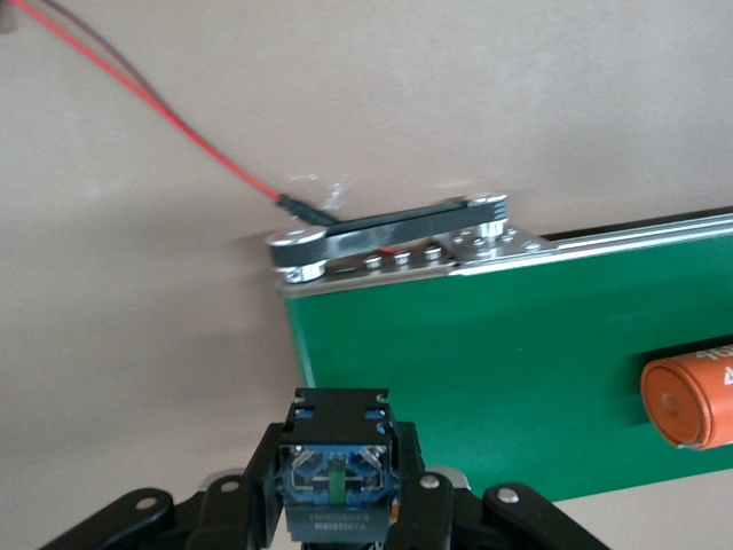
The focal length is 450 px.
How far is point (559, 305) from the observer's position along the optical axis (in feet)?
0.715

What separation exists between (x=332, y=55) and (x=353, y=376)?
0.168 metres

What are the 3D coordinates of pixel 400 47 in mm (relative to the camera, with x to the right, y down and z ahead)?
(16, -124, 236)

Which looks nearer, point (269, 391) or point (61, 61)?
point (61, 61)

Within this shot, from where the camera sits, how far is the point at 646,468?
255mm

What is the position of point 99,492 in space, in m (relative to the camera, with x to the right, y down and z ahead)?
(-0.189, 0.148, 0.306)

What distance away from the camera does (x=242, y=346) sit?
0.929 feet

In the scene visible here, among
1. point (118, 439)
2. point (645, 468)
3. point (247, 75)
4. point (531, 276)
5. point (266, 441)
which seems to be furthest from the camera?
point (118, 439)

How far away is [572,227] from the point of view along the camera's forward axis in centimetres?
27.9

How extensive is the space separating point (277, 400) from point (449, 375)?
0.427 ft

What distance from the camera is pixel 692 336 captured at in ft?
0.762

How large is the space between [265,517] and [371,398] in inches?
1.82

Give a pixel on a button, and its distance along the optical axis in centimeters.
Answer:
[338, 458], 12.7 centimeters

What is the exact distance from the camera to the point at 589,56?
247mm

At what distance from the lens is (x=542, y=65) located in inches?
9.69

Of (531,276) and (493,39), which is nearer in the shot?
(531,276)

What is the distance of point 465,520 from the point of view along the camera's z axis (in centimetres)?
10.7

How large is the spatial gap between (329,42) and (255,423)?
0.240 metres
